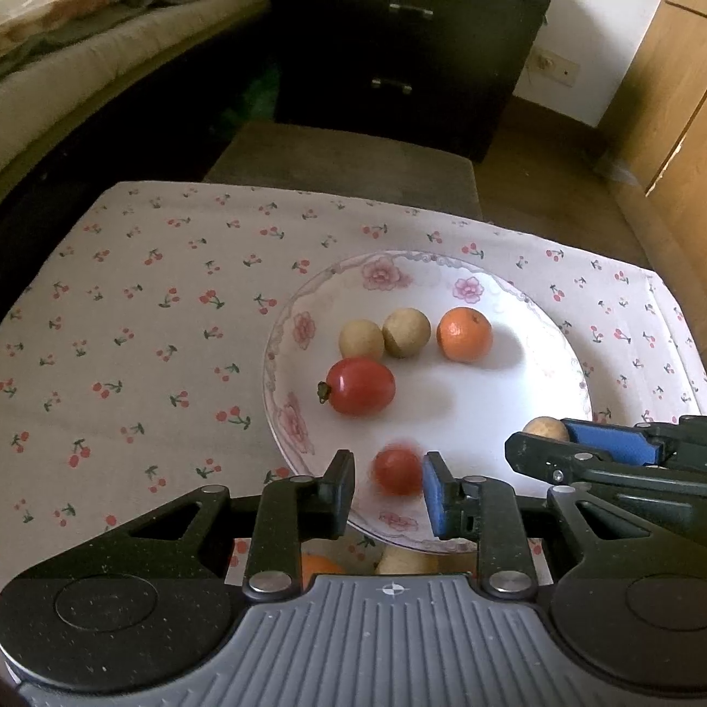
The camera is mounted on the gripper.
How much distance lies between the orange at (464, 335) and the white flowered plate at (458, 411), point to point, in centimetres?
4.5 cm
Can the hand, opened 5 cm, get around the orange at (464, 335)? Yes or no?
Yes
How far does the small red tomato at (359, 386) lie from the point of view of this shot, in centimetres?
20.1 cm
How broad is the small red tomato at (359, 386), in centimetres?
3.5 cm
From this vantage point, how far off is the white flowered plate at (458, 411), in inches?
9.2 in
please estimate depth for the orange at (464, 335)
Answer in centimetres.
23.6 cm
